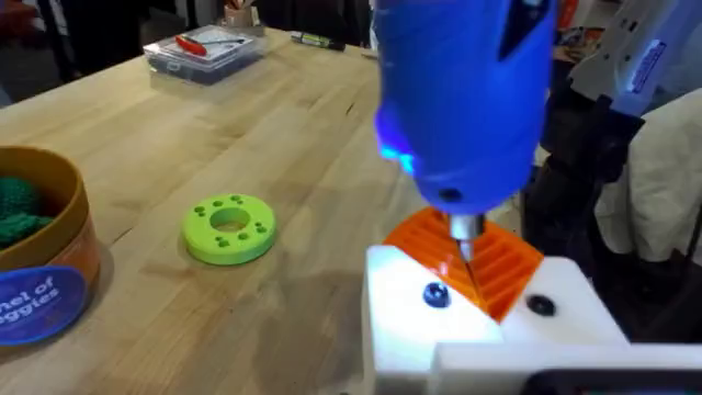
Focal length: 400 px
Input: Can you measure the bucket at x=45, y=296 to the shiny screw at x=436, y=295? [inches]
Output: 11
Input: Camera distance of the bucket at x=45, y=296? [inches]
Output: 10
Input: Who's closer to the camera, the shiny screw at x=436, y=295 or point x=264, y=374?
Output: shiny screw at x=436, y=295
Input: Report the depth value at point x=94, y=180. [inches]
Output: 17
Input: Estimate the distance between the camera and point x=577, y=313. [inches]
Output: 5
Input: Seen from the camera, which is farther off, point x=247, y=164 or point x=263, y=254?
Output: point x=247, y=164
Input: Less than 10 in between the lens and point x=124, y=252? True or false?
Output: false
Input: What's the distance to point x=609, y=81 from the camera position? [inches]
Output: 14
